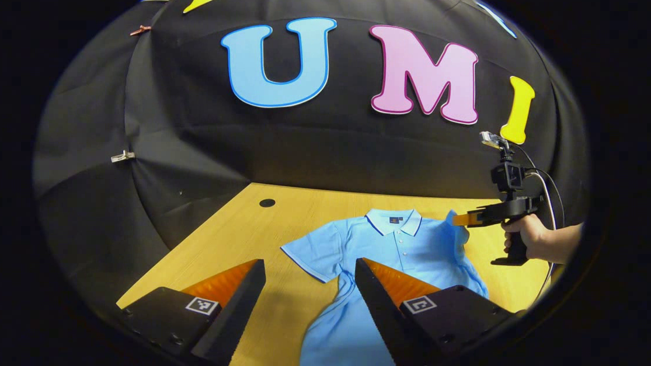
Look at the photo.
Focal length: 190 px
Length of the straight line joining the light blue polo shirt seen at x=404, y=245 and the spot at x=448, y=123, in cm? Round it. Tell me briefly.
40 centimetres or so.
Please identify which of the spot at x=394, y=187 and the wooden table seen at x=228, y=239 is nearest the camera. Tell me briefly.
Closer: the wooden table seen at x=228, y=239
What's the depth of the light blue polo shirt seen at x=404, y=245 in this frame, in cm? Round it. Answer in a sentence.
The light blue polo shirt seen at x=404, y=245 sits about 42 centimetres away.
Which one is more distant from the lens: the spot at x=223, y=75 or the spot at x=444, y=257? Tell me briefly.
Probably the spot at x=223, y=75.
